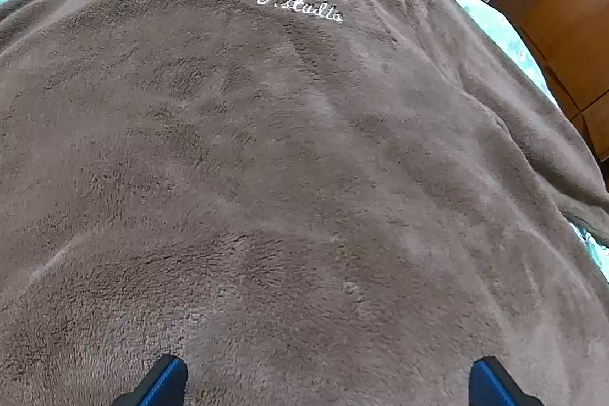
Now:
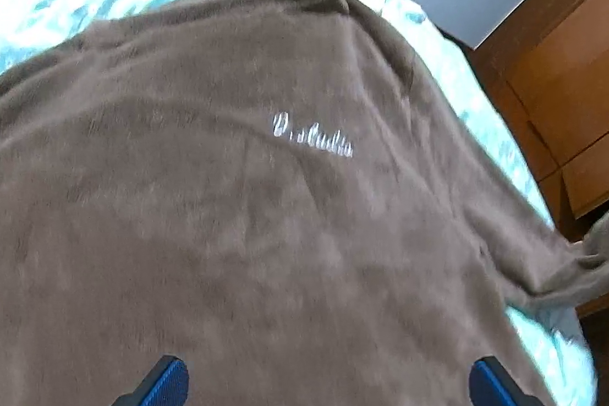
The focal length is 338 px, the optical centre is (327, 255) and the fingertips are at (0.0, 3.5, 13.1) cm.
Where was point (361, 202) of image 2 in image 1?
[354, 60]
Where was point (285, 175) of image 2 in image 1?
[269, 37]
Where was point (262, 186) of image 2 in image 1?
[244, 47]
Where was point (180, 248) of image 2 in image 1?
[154, 103]
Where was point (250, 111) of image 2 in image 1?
out of view
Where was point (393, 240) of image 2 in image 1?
[392, 94]
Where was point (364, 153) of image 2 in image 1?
[355, 21]
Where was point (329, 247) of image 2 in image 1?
[318, 98]
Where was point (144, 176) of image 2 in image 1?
[124, 51]
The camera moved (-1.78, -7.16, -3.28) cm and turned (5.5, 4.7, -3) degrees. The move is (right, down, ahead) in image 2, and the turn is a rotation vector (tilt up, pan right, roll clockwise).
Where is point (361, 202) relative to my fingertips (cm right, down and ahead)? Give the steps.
In image 1: (354, 60)
Lens distortion: too large to triangulate
Estimated depth ≈ 24.0 cm
Right of the camera = (x − centre x) × depth ÷ focal length = (361 − 327) × 24.0 ÷ 338 = 2.4 cm
Down from the camera = (y − centre y) × depth ÷ focal length = (202 − 255) × 24.0 ÷ 338 = -3.8 cm
From the fingertips = (right, down, depth) − fingertips = (2.4, -3.8, 24.0) − (0.0, 3.5, 13.1) = (2.4, -7.3, 10.9) cm
Between the fingers? no
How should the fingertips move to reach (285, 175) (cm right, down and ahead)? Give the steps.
In image 1: (269, 37)
Lens distortion: too large to triangulate
Estimated depth ≈ 22.8 cm
Right of the camera = (x − centre x) × depth ÷ focal length = (285 − 327) × 22.8 ÷ 338 = -2.8 cm
Down from the camera = (y − centre y) × depth ÷ focal length = (175 − 255) × 22.8 ÷ 338 = -5.4 cm
From the fingertips = (right, down, depth) − fingertips = (-2.8, -5.4, 22.8) − (0.0, 3.5, 13.1) = (-2.8, -8.9, 9.7) cm
Between the fingers? no
